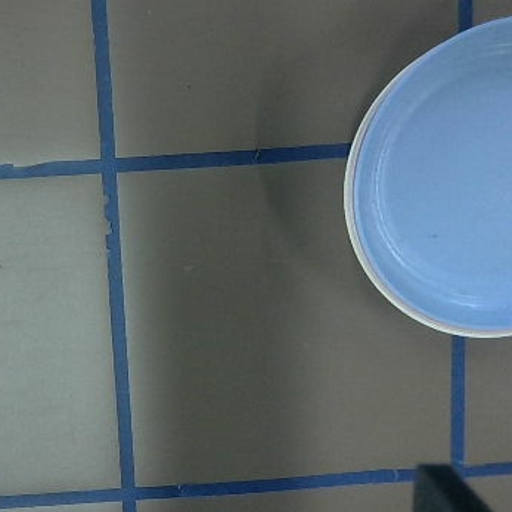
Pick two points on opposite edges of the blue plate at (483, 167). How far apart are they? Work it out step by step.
Actual size ~ 20.4 cm
Edge pixels: (480, 25), (480, 335)
Size in the image = 335 - 25 = 310 px
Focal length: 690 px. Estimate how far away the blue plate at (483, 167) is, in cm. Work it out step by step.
Distance = focal length * actual size / size in the image = 690 * 20.4 / 310 = 45.4 cm
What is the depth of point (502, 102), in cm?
45.5
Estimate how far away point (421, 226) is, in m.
0.472
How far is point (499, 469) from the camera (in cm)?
51.9
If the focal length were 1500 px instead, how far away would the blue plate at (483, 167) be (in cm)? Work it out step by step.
Distance = focal length * actual size / size in the image = 1500 * 20.4 / 310 = 98.7 cm
